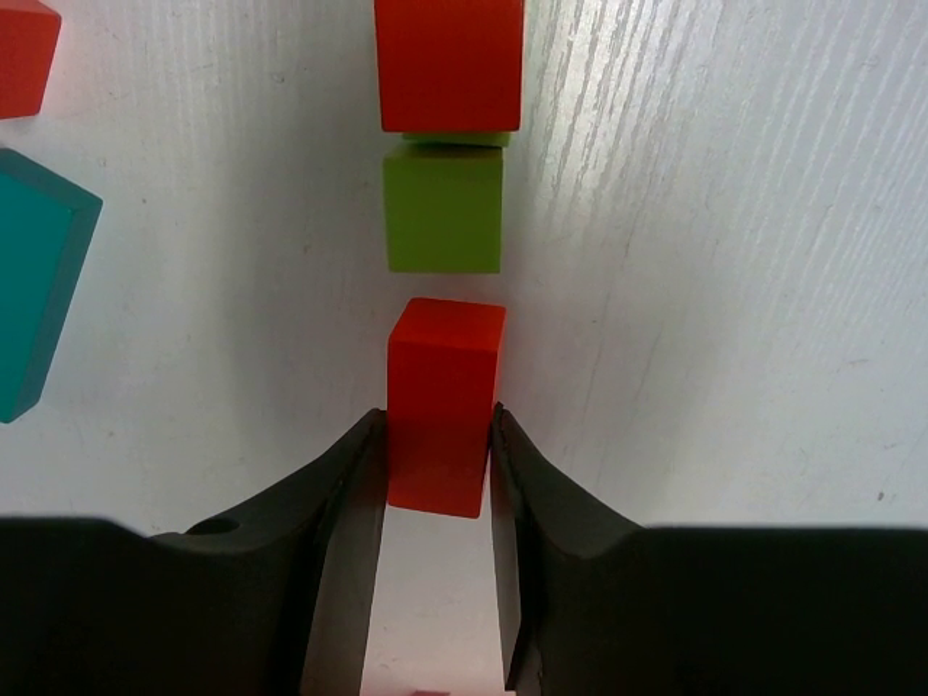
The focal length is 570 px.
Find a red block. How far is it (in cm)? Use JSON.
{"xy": [442, 354], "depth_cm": 12.5}
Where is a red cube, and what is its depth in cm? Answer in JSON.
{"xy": [31, 28], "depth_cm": 12.2}
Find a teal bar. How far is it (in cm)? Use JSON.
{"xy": [50, 216], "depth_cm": 13.8}
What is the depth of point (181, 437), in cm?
18.1
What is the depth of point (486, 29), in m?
0.09
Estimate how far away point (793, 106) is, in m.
0.13
